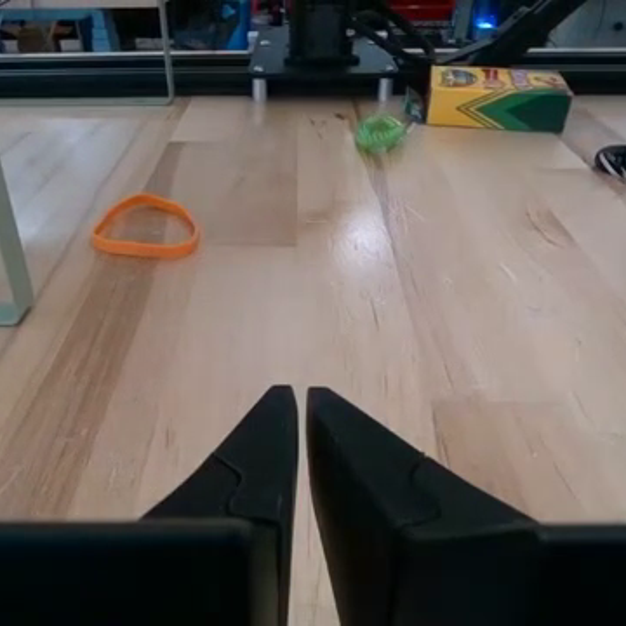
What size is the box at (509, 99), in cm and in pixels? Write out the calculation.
Actual size: about 9.6 cm
Opposite edges: (429, 94), (569, 103)
Size in the image = sqrt((569 - 429)^2 + (103 - 94)^2) = 140 px
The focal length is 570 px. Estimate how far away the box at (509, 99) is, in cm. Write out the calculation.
Depth = focal length * actual size / size in the image = 570 * 9.6 / 140 = 39.1 cm
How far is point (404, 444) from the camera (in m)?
0.079
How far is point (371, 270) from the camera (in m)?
0.261
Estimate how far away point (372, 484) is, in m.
0.067
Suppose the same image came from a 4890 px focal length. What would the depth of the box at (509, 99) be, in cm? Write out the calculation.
Depth = focal length * actual size / size in the image = 4890 * 9.6 / 140 = 335.3 cm
